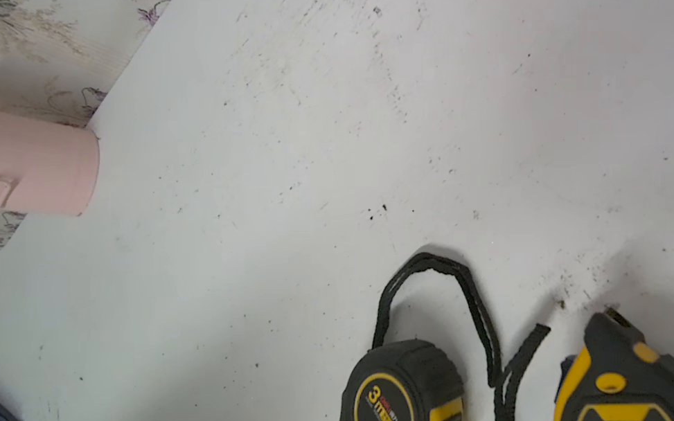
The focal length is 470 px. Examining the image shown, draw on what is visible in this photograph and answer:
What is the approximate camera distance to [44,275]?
645 millimetres

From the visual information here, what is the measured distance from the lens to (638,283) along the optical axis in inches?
6.99

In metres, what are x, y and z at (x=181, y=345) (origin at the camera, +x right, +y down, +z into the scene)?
(-0.116, 0.101, 0.429)

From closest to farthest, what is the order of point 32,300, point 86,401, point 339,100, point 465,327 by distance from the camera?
point 465,327 → point 339,100 → point 86,401 → point 32,300

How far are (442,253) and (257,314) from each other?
0.535 ft

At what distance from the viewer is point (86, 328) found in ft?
1.817

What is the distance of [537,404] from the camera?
207 millimetres

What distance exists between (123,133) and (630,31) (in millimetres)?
496

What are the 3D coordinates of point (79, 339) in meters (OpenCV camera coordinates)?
(-0.244, 0.120, 0.563)

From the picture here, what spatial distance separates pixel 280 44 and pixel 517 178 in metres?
0.230

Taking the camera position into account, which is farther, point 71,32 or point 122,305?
point 71,32

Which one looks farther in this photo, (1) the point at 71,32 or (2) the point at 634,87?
(1) the point at 71,32

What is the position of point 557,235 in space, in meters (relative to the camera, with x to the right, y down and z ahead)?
(0.106, 0.012, 0.206)

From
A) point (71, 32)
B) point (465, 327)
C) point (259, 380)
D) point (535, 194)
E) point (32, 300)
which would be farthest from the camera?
point (32, 300)

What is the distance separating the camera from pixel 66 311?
0.592m

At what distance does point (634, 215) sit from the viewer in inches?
7.13

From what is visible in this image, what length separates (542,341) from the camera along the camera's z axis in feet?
0.681

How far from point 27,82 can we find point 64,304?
0.224 metres

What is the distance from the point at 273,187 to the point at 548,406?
0.785 feet

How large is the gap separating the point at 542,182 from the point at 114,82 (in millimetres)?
549

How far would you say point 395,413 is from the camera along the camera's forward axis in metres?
0.225

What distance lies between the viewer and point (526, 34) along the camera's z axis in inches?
9.02

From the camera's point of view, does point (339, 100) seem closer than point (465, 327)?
No
